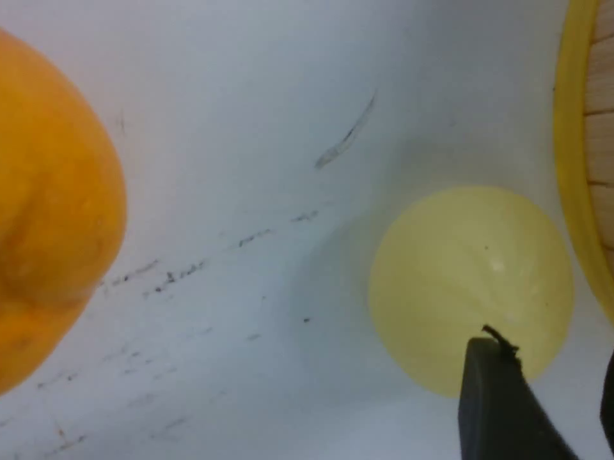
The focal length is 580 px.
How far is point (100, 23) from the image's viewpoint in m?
0.157

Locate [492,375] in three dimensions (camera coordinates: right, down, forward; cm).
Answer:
(3.2, 2.5, 9.7)

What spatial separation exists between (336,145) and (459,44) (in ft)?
0.150

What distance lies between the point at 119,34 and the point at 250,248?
67 mm

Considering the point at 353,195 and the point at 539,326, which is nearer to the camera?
the point at 539,326

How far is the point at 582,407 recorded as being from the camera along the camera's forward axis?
0.179 m

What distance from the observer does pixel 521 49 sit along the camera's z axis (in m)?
0.166

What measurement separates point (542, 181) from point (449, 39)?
0.050 metres

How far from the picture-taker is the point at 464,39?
0.539 ft

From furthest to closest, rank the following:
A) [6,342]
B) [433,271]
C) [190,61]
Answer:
[190,61]
[433,271]
[6,342]

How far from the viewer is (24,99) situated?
4.39 inches

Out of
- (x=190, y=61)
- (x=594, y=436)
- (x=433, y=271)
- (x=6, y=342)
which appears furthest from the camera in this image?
(x=594, y=436)

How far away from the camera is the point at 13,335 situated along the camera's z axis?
11.5 cm

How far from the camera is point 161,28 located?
15.8 cm

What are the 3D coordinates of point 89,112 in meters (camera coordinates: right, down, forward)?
(-0.048, -0.026, 0.131)

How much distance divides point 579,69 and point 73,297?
0.439 ft

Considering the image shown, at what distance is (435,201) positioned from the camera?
0.153 metres

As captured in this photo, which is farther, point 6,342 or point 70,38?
point 70,38

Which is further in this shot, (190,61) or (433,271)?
(190,61)

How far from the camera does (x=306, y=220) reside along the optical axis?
0.166 m

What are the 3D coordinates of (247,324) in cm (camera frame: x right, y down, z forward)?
(-1.7, 2.7, 16.8)

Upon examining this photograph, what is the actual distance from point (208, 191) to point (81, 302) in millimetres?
50
